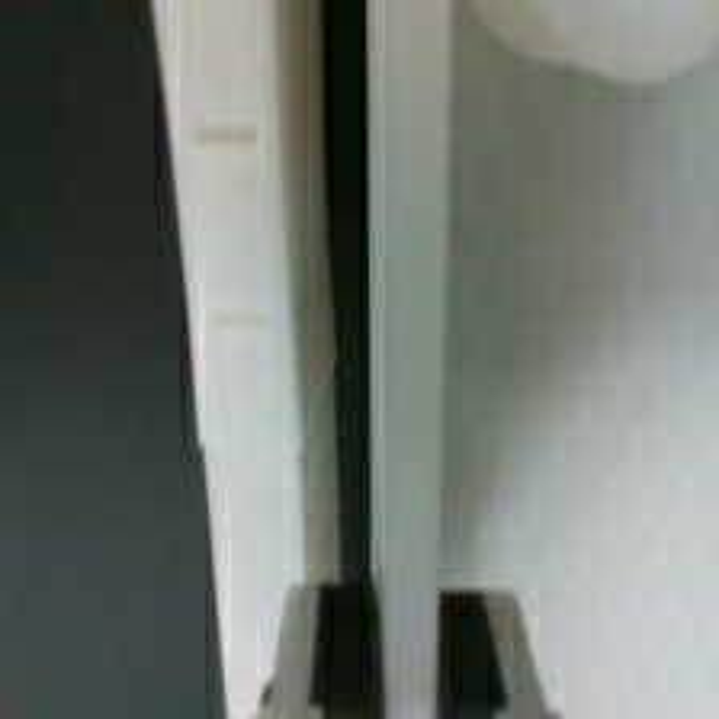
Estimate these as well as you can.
**What's the z-distance of the spot at (11, 264) from the camera?
[A] 14.0cm [B] 8.0cm**
A

**distance camera the spot at (43, 213)
[A] 22.5cm [B] 4.8cm [C] 8.0cm [D] 13.4cm**
D

**Find the distance between the spot at (69, 476) and the camera.
[A] 15.1cm [B] 4.6cm [C] 2.5cm [D] 8.3cm**
A

**Let me know the depth of the spot at (94, 406).
[A] 14.4cm [B] 23.7cm**
A

